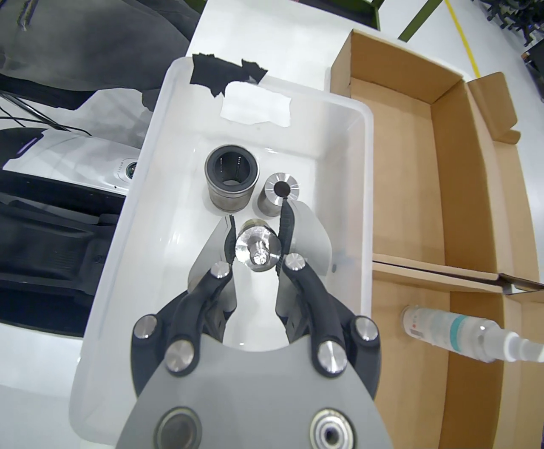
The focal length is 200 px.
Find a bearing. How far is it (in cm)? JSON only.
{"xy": [231, 172], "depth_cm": 23.5}
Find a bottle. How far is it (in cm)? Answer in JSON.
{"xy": [454, 329], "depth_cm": 19.0}
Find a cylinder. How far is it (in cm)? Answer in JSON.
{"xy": [278, 193], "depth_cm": 22.1}
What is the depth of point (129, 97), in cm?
86.6
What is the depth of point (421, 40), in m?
1.479
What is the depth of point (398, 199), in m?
0.300
